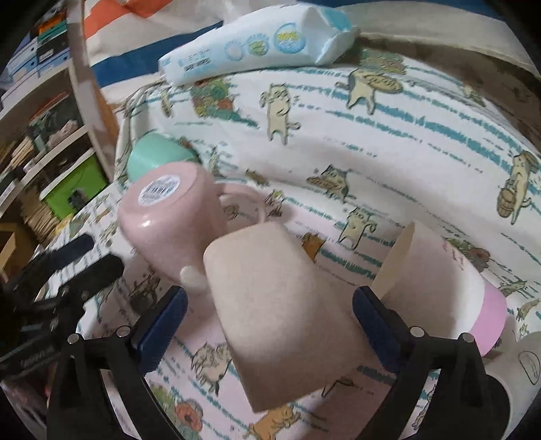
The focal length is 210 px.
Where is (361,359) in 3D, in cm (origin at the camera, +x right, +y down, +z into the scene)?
(4.2, 6.1, 7.5)

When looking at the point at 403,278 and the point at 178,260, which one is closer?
the point at 403,278

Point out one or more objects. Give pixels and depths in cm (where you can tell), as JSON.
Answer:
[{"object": "cream cup", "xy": [277, 315], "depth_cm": 9.0}, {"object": "pink band", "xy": [491, 320]}, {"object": "white mug", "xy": [521, 382]}]

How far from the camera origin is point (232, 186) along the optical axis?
155 mm

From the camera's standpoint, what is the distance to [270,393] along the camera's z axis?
0.069 m

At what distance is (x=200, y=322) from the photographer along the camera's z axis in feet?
0.502

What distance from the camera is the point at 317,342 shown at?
3.14 inches

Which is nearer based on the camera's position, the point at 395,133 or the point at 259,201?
the point at 395,133

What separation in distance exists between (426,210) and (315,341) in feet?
0.398

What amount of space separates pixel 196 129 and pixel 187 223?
181 mm

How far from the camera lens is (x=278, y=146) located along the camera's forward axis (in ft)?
0.554

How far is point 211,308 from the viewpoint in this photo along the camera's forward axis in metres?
0.162

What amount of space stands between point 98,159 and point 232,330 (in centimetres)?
133.4

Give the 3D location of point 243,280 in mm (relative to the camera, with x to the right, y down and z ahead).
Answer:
(-14, 27, 104)

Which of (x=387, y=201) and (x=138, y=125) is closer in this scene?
(x=387, y=201)

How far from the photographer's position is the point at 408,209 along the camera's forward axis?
5.30 inches

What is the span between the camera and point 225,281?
0.106 meters

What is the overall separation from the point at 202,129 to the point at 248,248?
0.194 metres
